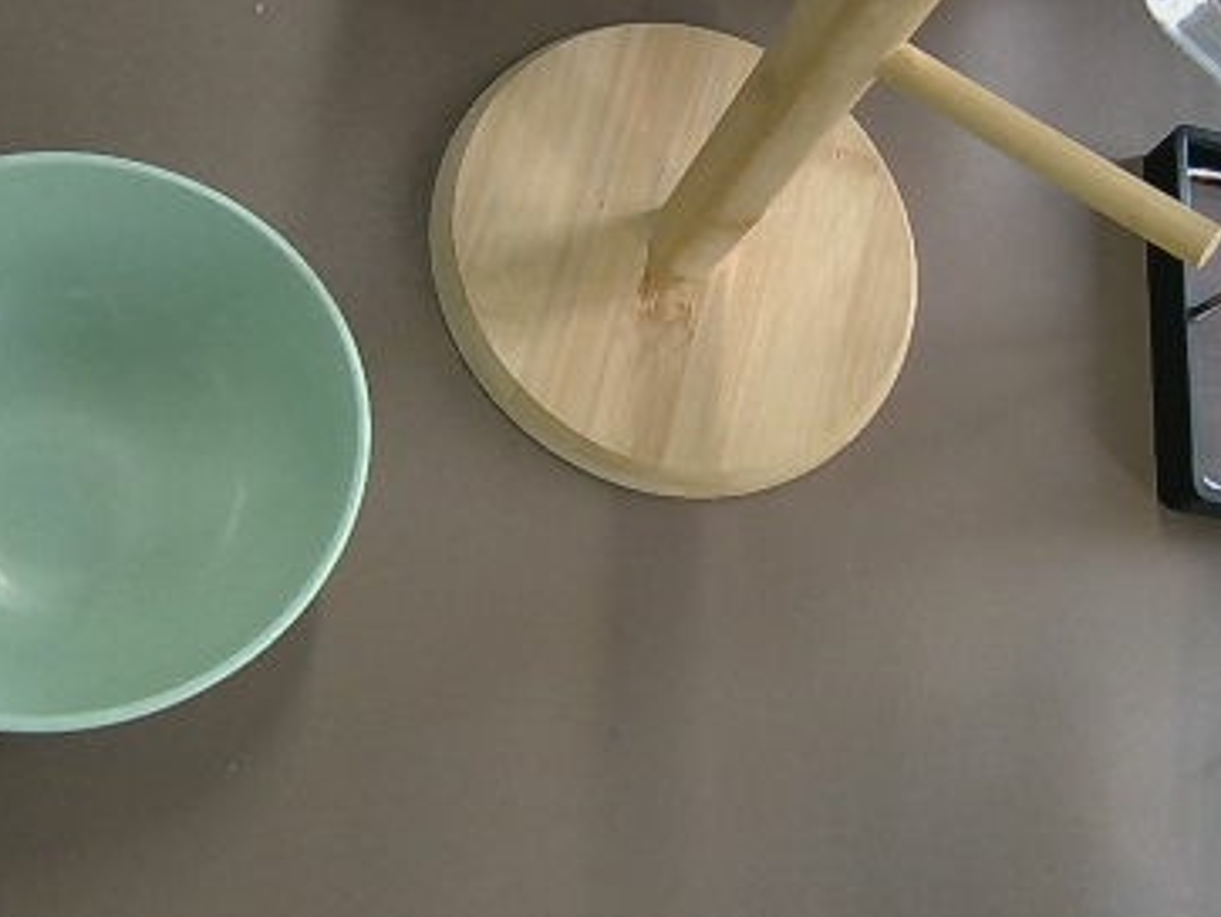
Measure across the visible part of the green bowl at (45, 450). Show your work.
Actual size ≈ 13.2 cm
Edges: (16, 156), (73, 726)
Apparent size = sqrt((73 - 16)^2 + (726 - 156)^2) = 573 px
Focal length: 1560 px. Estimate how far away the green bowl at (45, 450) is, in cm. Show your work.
Depth = focal length * actual size / apparent size = 1560 * 13.2 / 573 = 35.9 cm
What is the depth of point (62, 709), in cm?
33.1
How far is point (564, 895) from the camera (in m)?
0.40
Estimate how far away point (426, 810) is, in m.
0.40
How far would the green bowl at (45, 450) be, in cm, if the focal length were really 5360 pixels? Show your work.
Depth = focal length * actual size / apparent size = 5360 * 13.2 / 573 = 123.5 cm
